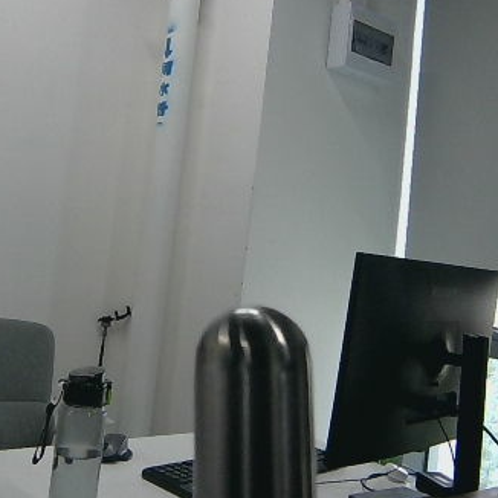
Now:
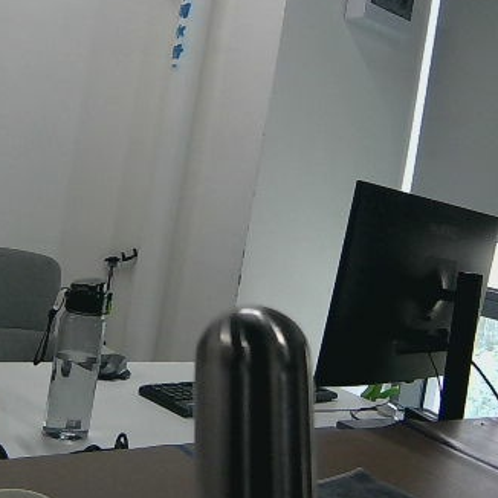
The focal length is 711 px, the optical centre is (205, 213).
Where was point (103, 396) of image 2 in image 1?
[106, 484]
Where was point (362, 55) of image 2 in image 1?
[346, 103]
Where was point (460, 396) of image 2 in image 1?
[474, 466]
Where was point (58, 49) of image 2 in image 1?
[43, 113]
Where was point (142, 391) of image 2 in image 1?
[146, 475]
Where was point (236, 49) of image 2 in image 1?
[220, 104]
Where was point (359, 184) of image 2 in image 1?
[359, 256]
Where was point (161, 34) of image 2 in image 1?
[144, 92]
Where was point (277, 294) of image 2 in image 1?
hidden
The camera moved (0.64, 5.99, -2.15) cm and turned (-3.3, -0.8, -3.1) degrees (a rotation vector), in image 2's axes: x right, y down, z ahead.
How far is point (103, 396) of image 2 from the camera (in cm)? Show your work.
In image 1: (106, 484)
Lens distortion: small
Without the rotation = (106, 484) rotated by (3.3, 0.8, 3.1) degrees = (105, 432)
Disparity in y = 432 − 396 = 36 px
Pixels from centre = 432 − 213 = 219 px
Depth = (focal length × move down − pixels from centre × move ahead) ÷ disparity = (711 × 5.99 − 219 × (-2.15)) ÷ 36 = (4258.89 − (-470.85)) ÷ 36 = 4729.74 ÷ 36 = 131.4 cm
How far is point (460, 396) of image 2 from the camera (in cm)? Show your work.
In image 1: (474, 466)
Lens distortion: small
Without the rotation = (474, 466) rotated by (3.3, 0.8, 3.1) degrees = (467, 436)
Disparity in y = 436 − 396 = 40 px
Pixels from centre = 436 − 213 = 223 px
Depth = (focal length × move down − pixels from centre × move ahead) ÷ disparity = (711 × 5.99 − 223 × (-2.15)) ÷ 40 = (4258.89 − (-479.45)) ÷ 40 = 4738.34 ÷ 40 = 118.5 cm
